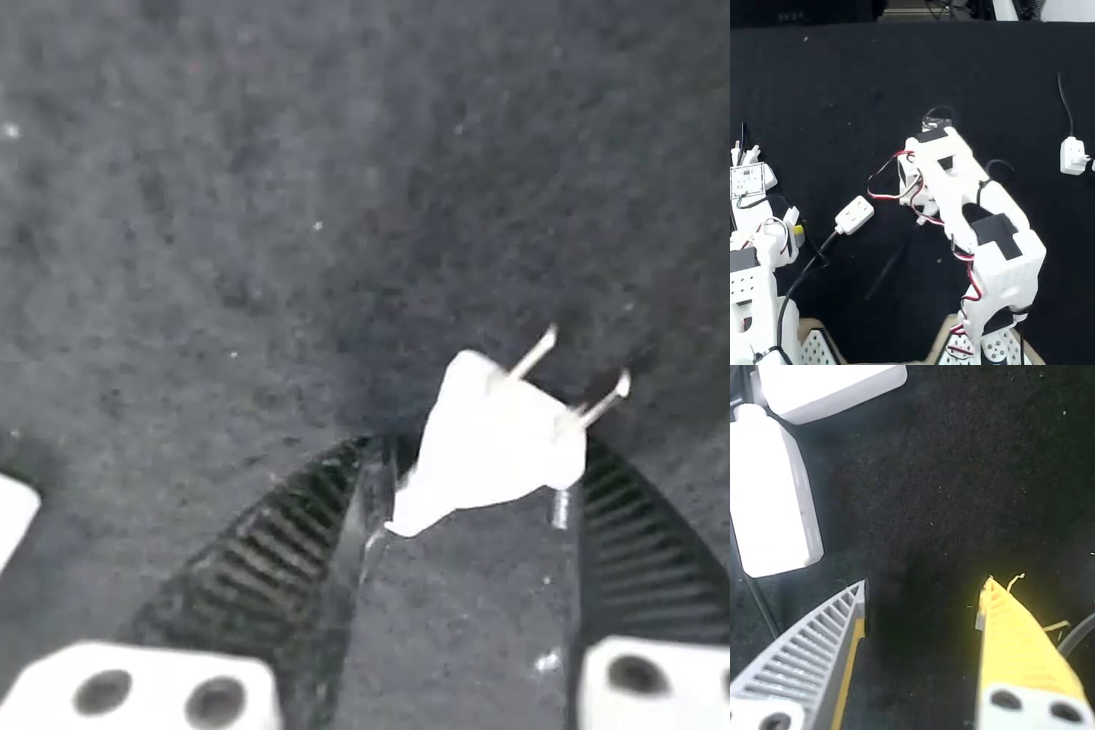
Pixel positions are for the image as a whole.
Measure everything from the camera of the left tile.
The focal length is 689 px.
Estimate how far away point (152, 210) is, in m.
0.090
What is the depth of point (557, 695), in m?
0.166
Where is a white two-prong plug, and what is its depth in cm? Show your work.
Position in the image: (495, 435)
Edge pixels: (432, 409), (579, 479)
Size in the image = sqrt((579 - 432)^2 + (479 - 409)^2) = 163 px
Actual size: about 2.6 cm
Depth = focal length * actual size / size in the image = 689 * 2.6 / 163 = 11.0 cm
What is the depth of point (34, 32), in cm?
7.7
